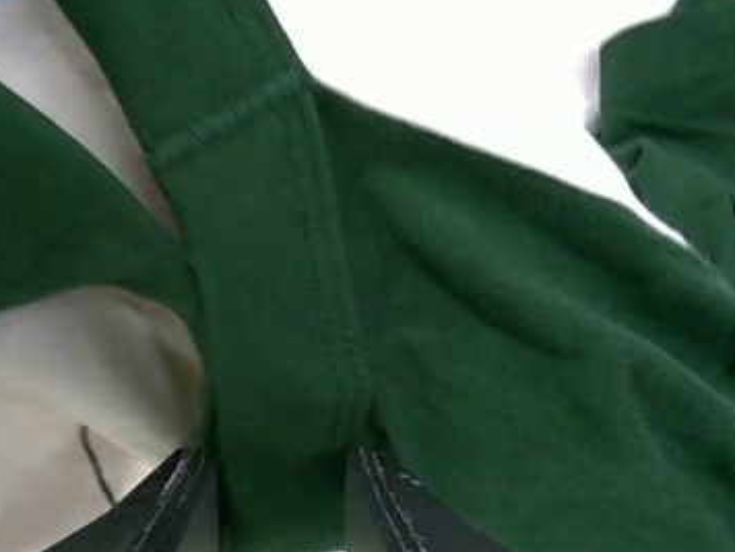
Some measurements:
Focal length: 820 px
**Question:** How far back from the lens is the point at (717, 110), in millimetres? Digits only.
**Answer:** 287

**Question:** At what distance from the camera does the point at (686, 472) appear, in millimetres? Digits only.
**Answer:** 160

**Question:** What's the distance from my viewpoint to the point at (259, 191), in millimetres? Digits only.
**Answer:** 117

